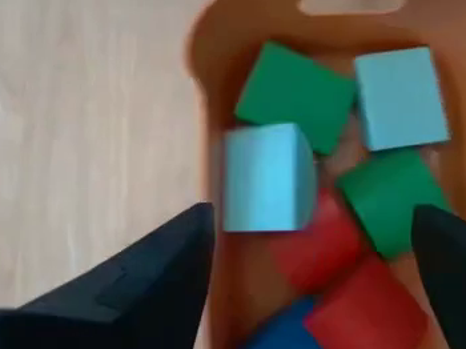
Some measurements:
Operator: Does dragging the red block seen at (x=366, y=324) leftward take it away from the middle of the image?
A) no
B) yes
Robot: A
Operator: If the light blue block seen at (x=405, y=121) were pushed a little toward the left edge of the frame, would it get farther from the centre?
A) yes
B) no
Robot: B
